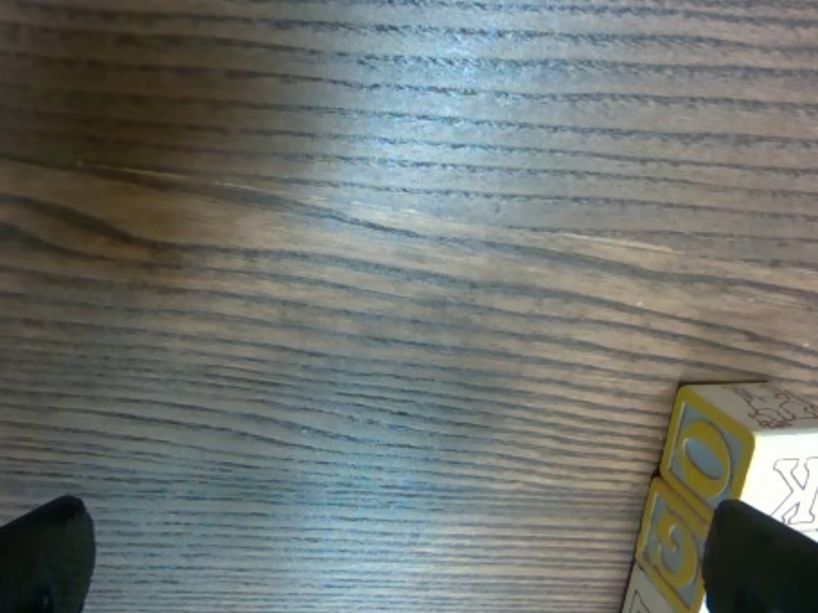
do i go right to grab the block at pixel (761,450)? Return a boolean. true
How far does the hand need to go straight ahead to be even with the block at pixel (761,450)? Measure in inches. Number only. 1.5
